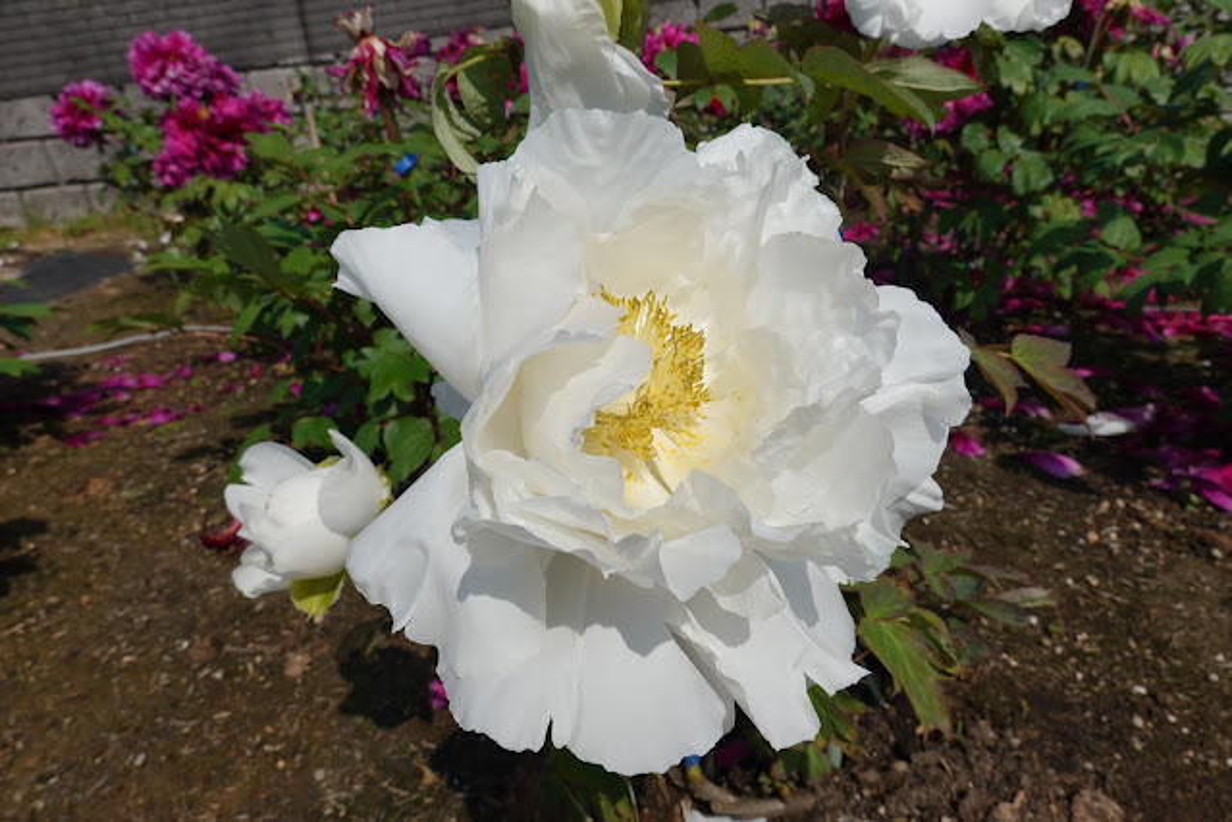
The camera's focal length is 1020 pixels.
What's the range from the camera to the white peony flower seen at (x=301, y=514)?
Options: 55.3 cm | 23.4 cm | 85.0 cm | 36.0 cm
-> 36.0 cm
Of the white petal seen at (x=600, y=680) and the surface at (x=1061, y=682), which lies nearer to the camera?
Options: the white petal seen at (x=600, y=680) | the surface at (x=1061, y=682)
-> the white petal seen at (x=600, y=680)
Say the depth of the flower center.
Options: 3.4 cm | 7.3 cm | 15.7 cm | 33.7 cm
-> 33.7 cm
Can you tell if the surface at (x=725, y=211) is more than 10 cm away from the camera?
Options: Yes | No
-> Yes
How far does the camera sit from the magenta flower seen at (x=213, y=136)?
Options: 94.8 cm | 30.2 cm | 167.8 cm | 53.5 cm
-> 94.8 cm
What's the range from the camera to the surface at (x=749, y=365)?
Options: 20.9 cm | 33.0 cm
-> 33.0 cm
